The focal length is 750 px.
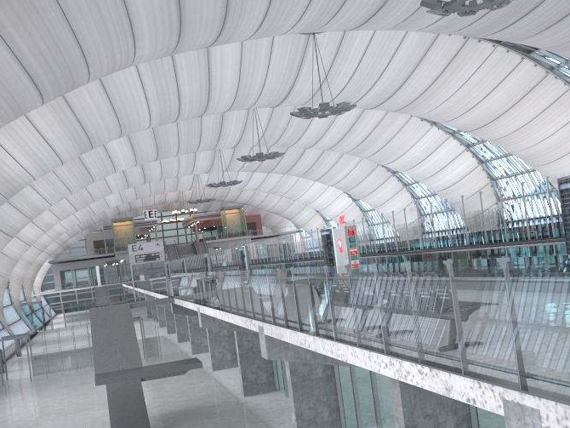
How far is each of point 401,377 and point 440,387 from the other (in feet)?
3.29

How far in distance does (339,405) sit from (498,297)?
20548 mm

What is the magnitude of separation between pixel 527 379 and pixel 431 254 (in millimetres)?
12570

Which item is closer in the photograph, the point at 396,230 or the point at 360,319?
the point at 360,319

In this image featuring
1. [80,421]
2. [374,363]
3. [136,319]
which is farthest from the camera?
[136,319]

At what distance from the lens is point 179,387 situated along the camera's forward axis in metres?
39.8

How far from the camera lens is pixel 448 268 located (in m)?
6.77

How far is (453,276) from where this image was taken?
22.0ft

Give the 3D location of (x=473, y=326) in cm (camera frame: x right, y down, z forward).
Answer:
(163, 97, 643)

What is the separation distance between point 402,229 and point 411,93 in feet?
103

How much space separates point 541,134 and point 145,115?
28712mm

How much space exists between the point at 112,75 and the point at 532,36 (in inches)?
922

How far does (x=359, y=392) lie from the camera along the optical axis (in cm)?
2355

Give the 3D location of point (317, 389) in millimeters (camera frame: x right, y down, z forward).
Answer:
(1123, 5994, 25628)

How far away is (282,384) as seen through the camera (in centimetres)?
3411

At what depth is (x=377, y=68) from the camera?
164 feet

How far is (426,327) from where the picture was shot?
7.39 meters

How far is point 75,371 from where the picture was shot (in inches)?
2044

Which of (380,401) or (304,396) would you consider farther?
(304,396)

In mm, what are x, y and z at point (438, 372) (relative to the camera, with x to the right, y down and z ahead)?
(1502, 1548, 7269)

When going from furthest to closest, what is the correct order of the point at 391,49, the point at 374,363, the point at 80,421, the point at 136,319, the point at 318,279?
1. the point at 136,319
2. the point at 391,49
3. the point at 80,421
4. the point at 318,279
5. the point at 374,363

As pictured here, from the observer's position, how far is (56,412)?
37.4 metres

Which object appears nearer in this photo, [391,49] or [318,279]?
[318,279]
